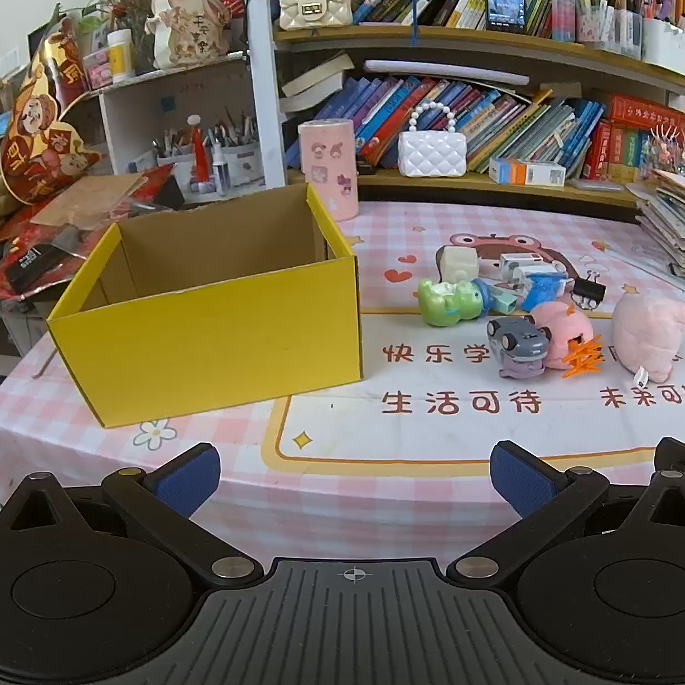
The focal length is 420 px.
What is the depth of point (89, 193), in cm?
70.4
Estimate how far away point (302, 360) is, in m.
0.330
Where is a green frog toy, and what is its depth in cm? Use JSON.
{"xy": [444, 303], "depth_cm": 39.5}
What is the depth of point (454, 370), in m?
0.367
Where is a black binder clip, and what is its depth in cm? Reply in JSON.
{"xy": [590, 291], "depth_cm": 44.8}
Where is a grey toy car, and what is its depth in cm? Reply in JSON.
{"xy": [517, 345], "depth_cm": 32.2}
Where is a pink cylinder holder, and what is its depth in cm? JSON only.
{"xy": [328, 167], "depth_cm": 60.3}
